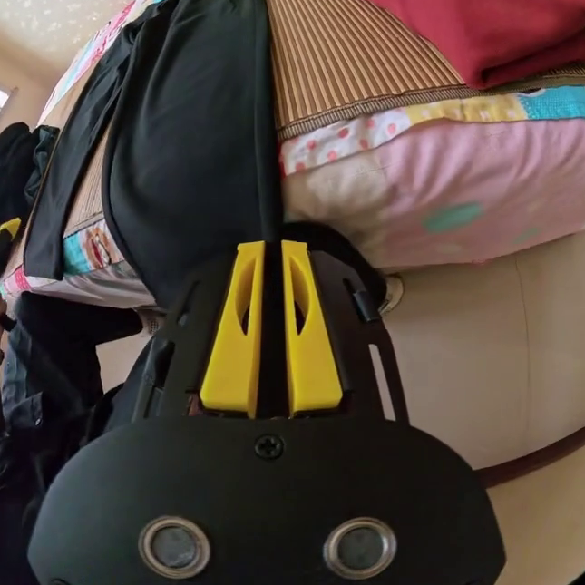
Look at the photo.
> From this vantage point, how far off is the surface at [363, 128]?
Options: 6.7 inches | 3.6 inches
6.7 inches
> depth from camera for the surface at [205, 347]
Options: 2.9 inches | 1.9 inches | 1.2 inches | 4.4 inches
2.9 inches
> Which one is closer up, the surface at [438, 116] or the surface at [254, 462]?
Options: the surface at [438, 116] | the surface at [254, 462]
the surface at [254, 462]
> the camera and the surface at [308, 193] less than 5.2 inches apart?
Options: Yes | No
No
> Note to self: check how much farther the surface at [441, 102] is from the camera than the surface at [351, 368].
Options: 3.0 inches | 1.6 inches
3.0 inches
